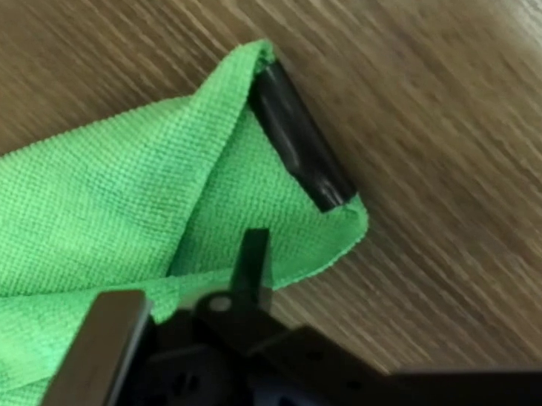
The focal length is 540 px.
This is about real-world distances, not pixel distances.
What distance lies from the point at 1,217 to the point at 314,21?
0.121 m

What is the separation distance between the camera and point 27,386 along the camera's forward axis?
203mm

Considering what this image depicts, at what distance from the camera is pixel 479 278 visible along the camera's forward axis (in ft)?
0.594

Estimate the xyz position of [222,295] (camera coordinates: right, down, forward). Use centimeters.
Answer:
(-1.0, 2.0, 11.7)

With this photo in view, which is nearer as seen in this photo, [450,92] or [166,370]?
[166,370]

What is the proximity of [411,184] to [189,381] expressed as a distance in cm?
9.6

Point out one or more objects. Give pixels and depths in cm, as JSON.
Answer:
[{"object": "black strip", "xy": [302, 135], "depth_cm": 17.0}]

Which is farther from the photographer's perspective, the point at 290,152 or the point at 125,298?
the point at 290,152

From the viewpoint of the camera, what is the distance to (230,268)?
0.613ft

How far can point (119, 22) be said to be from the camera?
0.571 feet

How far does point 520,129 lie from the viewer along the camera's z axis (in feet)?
0.538

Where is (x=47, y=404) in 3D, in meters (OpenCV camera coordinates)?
(-0.034, 0.031, 0.090)

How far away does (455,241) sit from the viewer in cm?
17.8

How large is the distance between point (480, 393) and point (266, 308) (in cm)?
6.5

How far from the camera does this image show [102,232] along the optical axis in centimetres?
18.7

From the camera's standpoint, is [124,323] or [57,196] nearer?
[124,323]

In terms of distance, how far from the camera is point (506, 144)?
0.166 m
